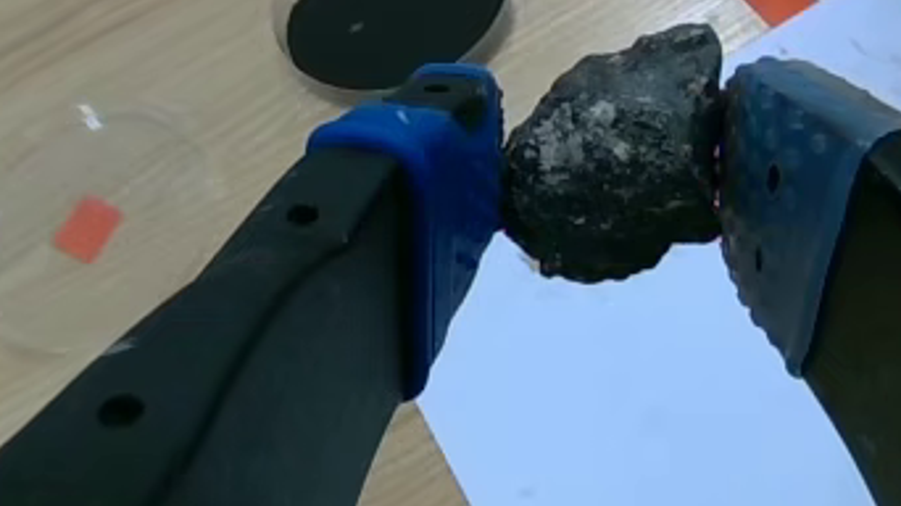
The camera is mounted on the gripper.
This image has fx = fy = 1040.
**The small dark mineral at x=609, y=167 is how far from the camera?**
I'd estimate 5.2 inches.

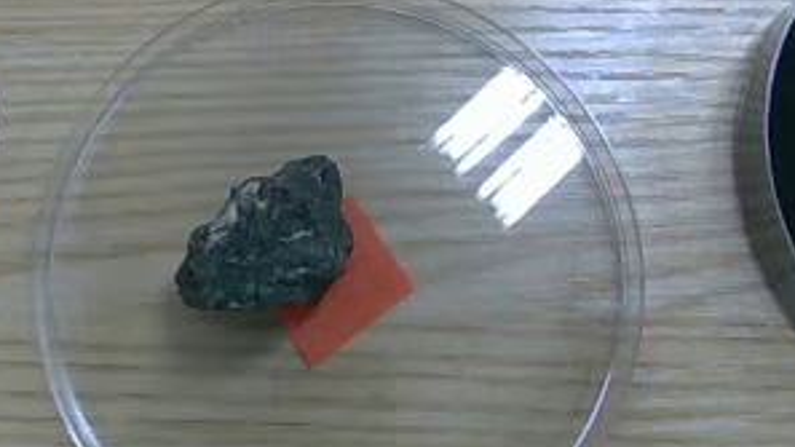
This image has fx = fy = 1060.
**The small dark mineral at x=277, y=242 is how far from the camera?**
I'd estimate 6.0 inches.

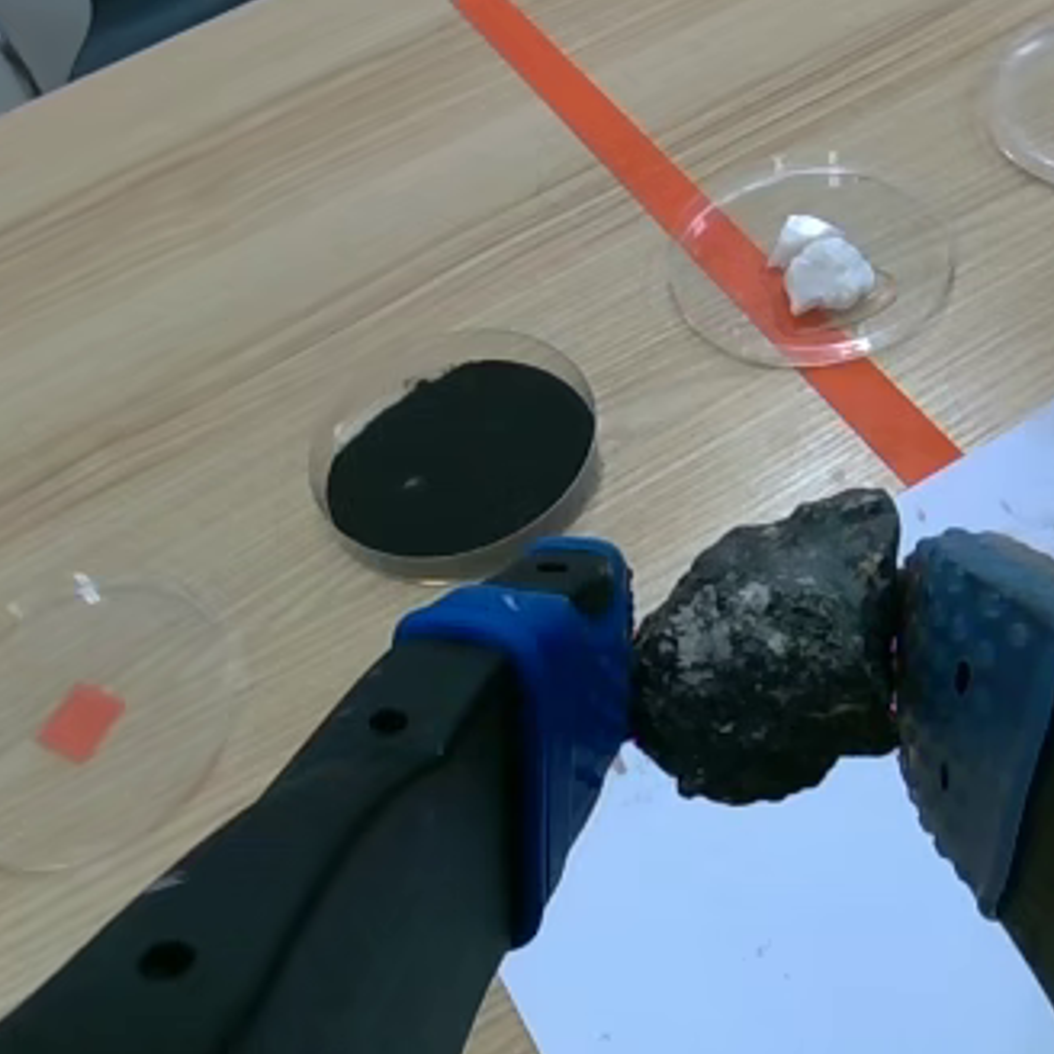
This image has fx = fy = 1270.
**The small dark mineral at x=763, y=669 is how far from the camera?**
I'd estimate 5.1 inches.

